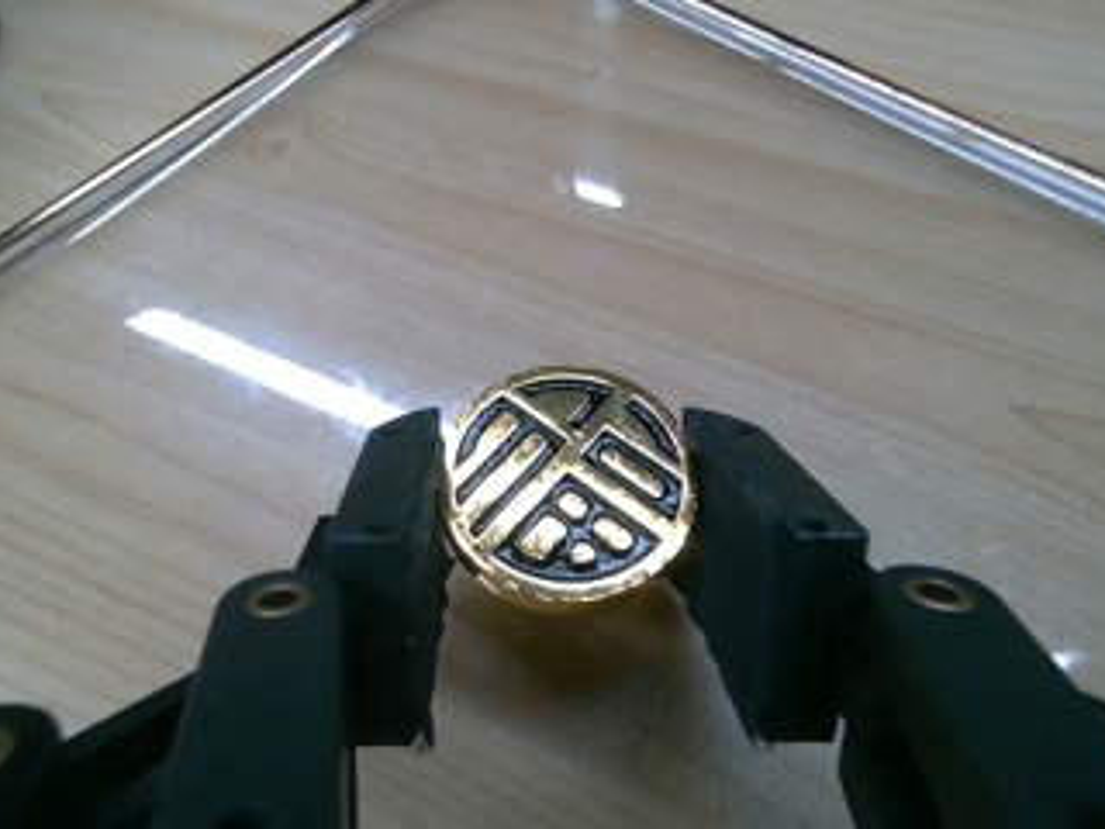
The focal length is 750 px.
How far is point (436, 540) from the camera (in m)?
0.083
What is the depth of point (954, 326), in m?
0.140
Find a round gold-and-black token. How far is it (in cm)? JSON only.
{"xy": [568, 481], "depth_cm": 8.7}
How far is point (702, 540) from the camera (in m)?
0.087
